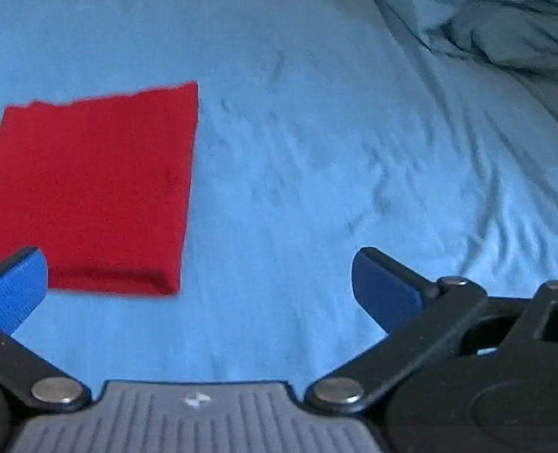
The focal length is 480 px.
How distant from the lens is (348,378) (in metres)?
0.07

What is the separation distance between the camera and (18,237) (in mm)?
414

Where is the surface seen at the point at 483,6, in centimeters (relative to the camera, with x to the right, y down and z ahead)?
(34.2, -33.2, 66.5)

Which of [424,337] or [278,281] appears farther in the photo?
[278,281]

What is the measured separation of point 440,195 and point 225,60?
0.38m

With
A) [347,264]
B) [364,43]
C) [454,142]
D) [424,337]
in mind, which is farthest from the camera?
[364,43]

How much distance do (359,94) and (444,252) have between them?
0.920 ft

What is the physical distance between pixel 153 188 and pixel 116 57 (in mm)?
322

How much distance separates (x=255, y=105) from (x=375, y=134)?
16.1cm

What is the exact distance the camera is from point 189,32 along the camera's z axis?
75.6 cm

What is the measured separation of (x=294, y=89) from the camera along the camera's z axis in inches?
25.49

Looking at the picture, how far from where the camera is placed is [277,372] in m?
0.37

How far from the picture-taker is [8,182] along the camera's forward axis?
0.46 m

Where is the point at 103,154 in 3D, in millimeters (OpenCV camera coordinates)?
(-197, -79, 510)

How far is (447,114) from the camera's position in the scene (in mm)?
622

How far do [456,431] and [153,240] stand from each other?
393 millimetres

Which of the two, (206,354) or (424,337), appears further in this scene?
(206,354)

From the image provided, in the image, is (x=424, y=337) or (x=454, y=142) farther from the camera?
(x=454, y=142)

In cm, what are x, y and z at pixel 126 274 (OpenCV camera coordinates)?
(-13.0, 4.3, 40.2)

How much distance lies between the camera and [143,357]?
36.2 centimetres

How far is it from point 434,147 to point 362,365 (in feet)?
1.80

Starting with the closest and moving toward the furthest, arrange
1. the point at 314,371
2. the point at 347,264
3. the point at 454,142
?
the point at 314,371
the point at 347,264
the point at 454,142

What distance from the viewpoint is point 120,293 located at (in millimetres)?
398
